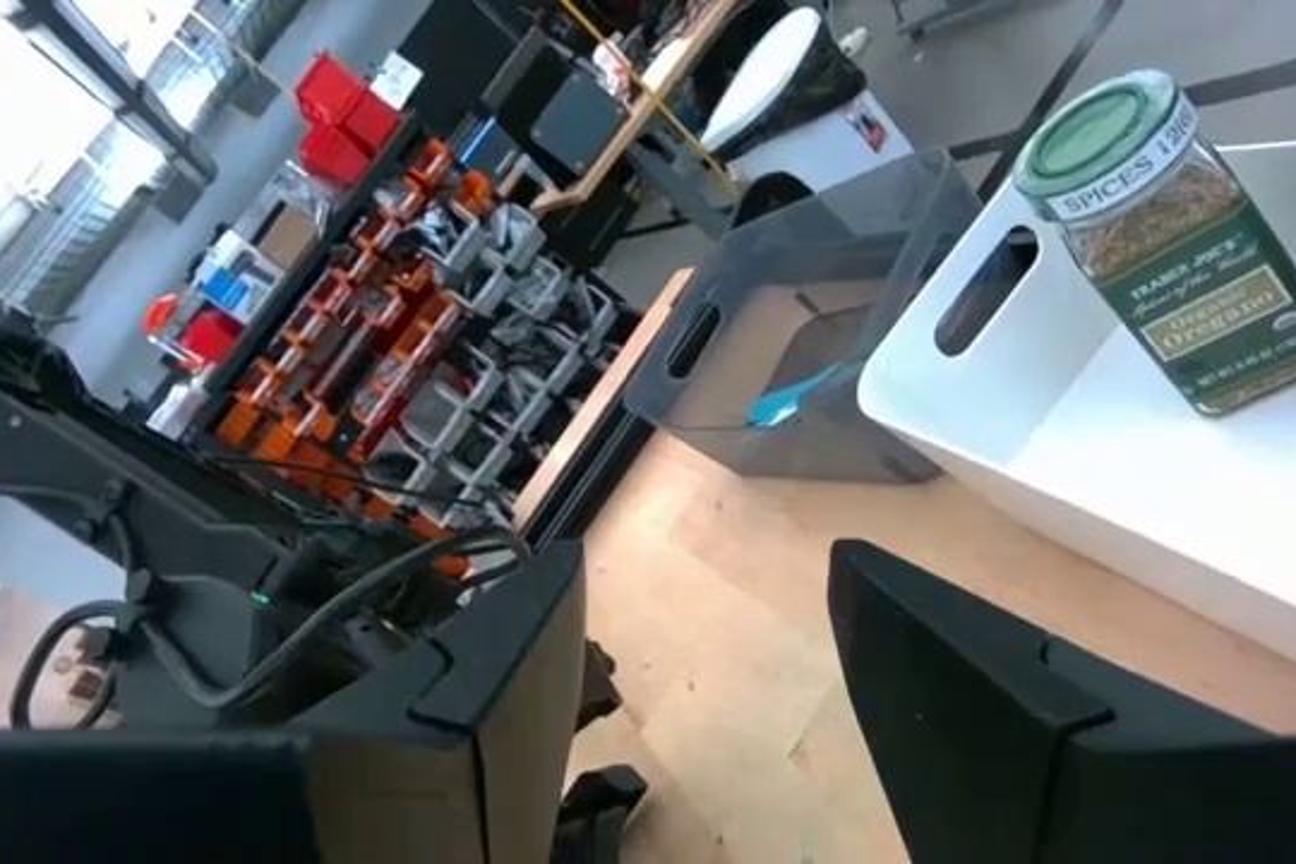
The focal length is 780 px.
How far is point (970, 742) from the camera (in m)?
0.07
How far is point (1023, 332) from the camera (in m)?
0.30
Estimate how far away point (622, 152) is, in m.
2.13
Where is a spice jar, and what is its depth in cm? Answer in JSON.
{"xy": [1167, 241], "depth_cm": 21.5}
